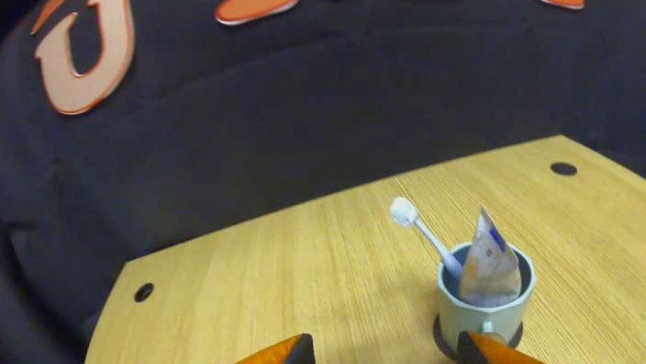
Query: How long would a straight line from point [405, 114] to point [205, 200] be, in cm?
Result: I get 39.0 cm.
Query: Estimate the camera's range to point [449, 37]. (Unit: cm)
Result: It's roughly 38.3 cm from the lens.
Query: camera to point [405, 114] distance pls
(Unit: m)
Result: Roughly 0.457 m.
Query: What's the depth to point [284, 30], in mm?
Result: I'd say 372 mm.
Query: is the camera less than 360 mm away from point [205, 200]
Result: no
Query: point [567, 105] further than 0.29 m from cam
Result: yes
